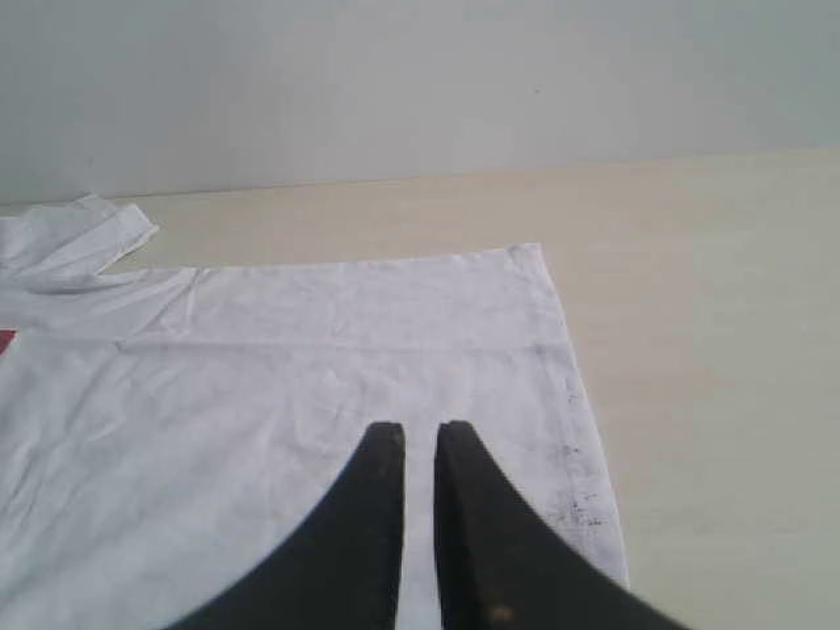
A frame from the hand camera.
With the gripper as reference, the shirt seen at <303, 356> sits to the left.
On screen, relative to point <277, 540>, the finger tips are higher.
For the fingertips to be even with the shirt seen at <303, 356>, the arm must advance 29 centimetres.
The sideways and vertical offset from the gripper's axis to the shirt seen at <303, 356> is 8 centimetres to the left and 12 centimetres down.
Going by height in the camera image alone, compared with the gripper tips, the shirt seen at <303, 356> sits higher.
